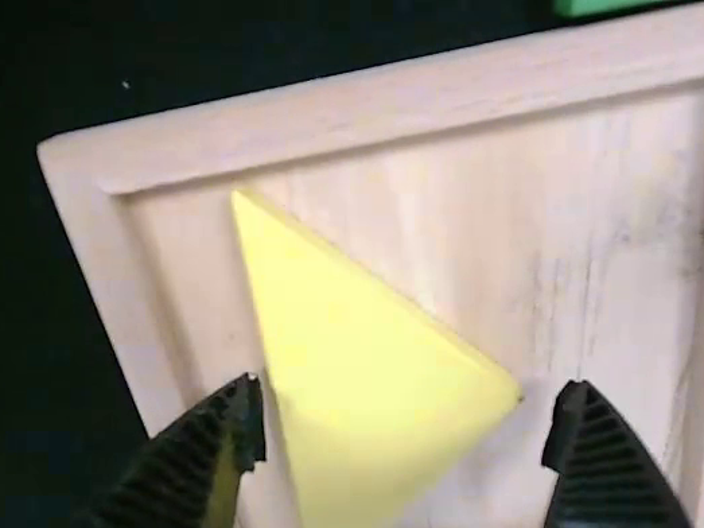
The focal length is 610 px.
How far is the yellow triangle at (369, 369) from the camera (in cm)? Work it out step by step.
Physical size ≈ 4.7 cm
Opposite edges: (271, 391), (473, 346)
Apparent size = √((473 - 271)² + (391 - 346)²) = 207 px
Depth = focal length · physical size / apparent size = 610 · 4.7 / 207 = 13.9 cm
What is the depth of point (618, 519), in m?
0.09
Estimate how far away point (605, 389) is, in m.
0.15
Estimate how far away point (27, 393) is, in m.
0.14
